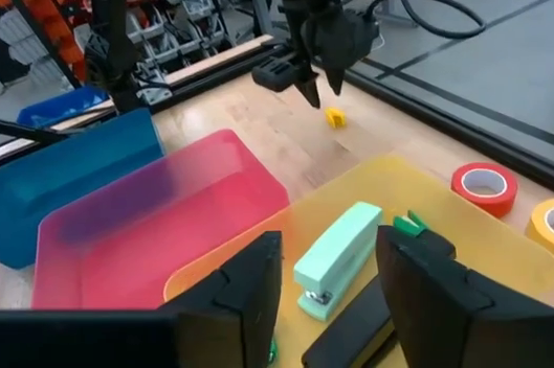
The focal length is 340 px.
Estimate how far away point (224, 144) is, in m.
0.46
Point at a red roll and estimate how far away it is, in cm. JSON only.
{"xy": [484, 181], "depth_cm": 35.6}
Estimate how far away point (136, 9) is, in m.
1.99
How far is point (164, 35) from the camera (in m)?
2.09
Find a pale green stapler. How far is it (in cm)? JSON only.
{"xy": [328, 268], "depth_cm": 27.3}
